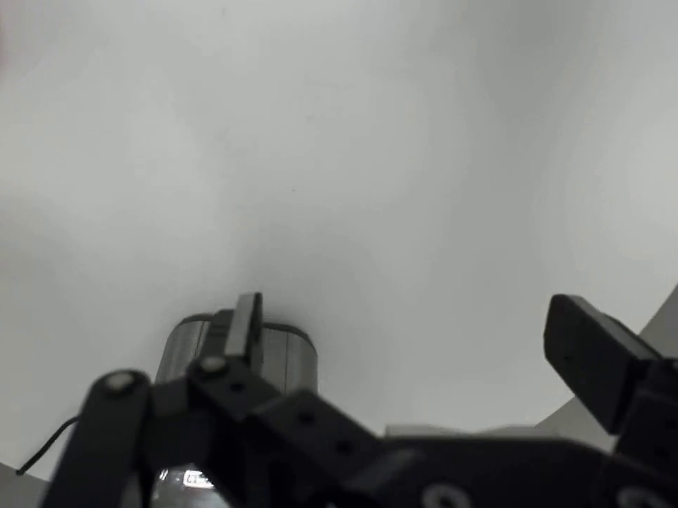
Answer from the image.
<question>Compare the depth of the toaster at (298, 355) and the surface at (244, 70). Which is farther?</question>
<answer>the toaster at (298, 355)</answer>
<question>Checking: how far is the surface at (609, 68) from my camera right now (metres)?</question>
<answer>approximately 0.414 metres</answer>
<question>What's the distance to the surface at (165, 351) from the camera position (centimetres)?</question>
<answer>approximately 48.1 centimetres</answer>
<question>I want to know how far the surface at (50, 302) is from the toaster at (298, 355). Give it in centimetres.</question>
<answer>approximately 24.9 centimetres</answer>
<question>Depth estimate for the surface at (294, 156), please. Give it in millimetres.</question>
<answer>approximately 434 millimetres</answer>
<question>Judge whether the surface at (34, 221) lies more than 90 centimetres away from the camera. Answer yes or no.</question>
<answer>no</answer>
